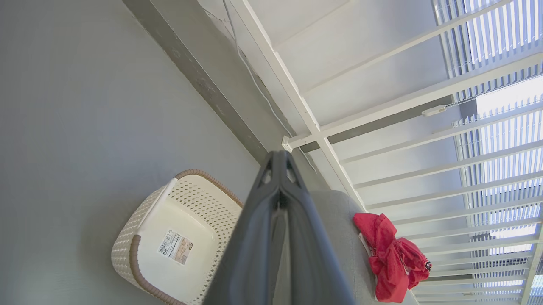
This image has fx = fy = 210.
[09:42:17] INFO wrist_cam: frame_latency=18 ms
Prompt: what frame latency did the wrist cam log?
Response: 18 ms

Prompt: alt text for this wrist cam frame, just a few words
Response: Tilted room view past a dark gripper

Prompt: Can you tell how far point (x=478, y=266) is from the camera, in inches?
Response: Roughly 54 inches.

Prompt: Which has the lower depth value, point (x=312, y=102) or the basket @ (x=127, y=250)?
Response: The basket @ (x=127, y=250).

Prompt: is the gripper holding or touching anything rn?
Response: No, it doesn't appear to be holding or touching anything.

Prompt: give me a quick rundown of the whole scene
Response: The view is tilted, with a dark gripper pointing up from the bottom center over a gray floor. A cream perforated basket with a label inside sits to its left, and a bright red cloth is bunched on the right beside a gray rounded surface. White bars run across the right side, with bright windows and blinds behind them.

